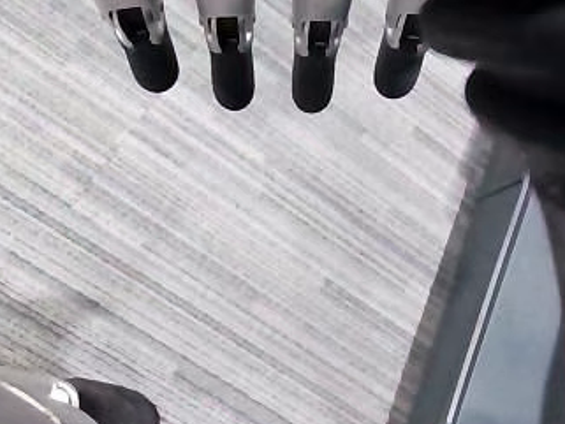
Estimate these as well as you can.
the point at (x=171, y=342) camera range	58.3 cm
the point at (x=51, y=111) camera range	62.0 cm
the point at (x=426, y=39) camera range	7.7 cm
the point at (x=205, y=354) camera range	59.0 cm
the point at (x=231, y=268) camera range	63.3 cm
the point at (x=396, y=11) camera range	13.3 cm
